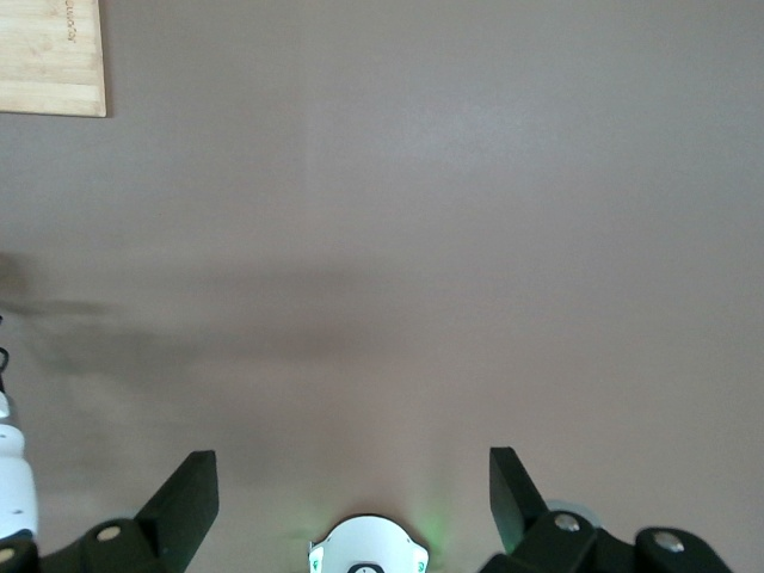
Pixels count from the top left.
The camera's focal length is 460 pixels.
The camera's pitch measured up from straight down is 12 deg.
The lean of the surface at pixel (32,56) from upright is 88 deg.
